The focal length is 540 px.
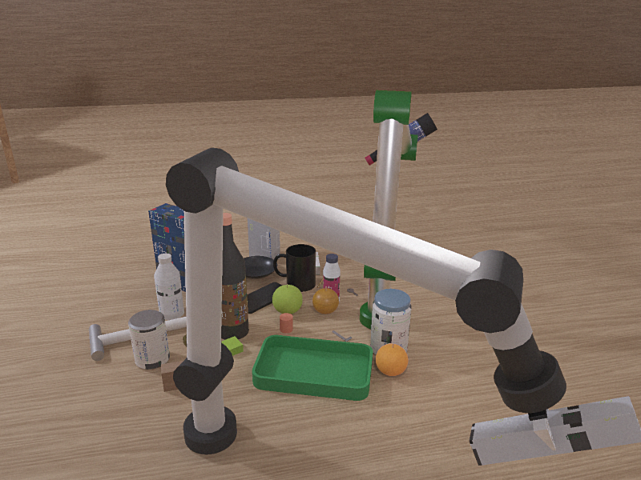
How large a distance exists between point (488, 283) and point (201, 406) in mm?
563

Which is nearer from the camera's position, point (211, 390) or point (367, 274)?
point (211, 390)

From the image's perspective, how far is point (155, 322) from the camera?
1.143m

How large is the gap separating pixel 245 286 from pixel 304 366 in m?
0.226

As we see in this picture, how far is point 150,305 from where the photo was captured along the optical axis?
140.1 cm

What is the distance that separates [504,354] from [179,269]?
971 mm

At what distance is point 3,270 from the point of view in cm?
155.5

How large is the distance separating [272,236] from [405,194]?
74.2cm

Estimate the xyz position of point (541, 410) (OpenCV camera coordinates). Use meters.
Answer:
(0.273, 0.211, 0.674)

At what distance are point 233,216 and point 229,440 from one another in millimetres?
1052

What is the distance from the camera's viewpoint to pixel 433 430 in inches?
40.33

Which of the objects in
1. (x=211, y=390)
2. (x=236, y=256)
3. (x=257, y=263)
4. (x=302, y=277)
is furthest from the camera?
(x=257, y=263)

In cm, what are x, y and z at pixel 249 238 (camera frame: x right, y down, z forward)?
(-21.0, -0.4, 161.7)

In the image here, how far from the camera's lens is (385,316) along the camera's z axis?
1159 mm

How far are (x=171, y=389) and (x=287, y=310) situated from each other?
342mm

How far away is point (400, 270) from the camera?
67.3 cm

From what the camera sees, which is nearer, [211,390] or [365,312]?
[211,390]

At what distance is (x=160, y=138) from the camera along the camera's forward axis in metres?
2.824

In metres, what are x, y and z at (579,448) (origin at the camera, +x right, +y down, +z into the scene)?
(0.335, 0.269, 0.703)

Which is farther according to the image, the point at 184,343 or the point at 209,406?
the point at 184,343

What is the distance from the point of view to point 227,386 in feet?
3.703

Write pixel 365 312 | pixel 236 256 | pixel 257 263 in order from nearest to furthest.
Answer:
pixel 236 256 < pixel 365 312 < pixel 257 263

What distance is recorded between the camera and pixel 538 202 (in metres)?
2.061
